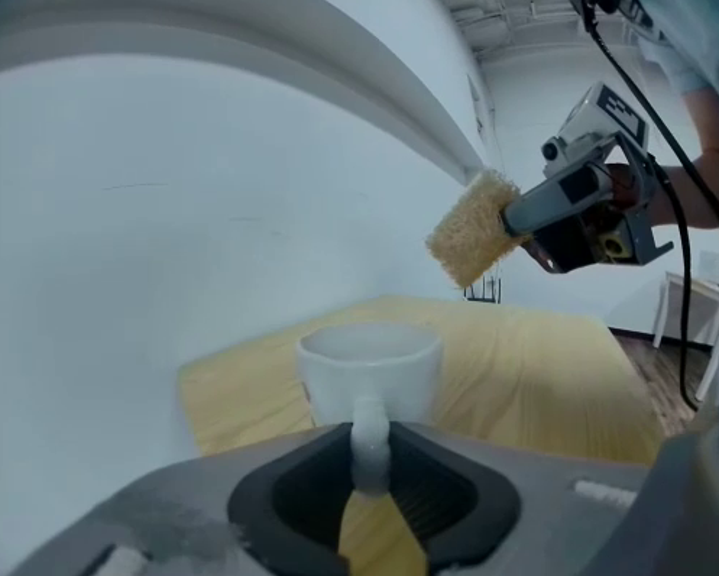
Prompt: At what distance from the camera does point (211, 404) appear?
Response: 19.8 cm

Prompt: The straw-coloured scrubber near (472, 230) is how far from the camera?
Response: 15.1 cm

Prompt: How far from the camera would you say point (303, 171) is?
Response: 47.8 cm

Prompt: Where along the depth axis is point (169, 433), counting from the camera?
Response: 26.7 cm

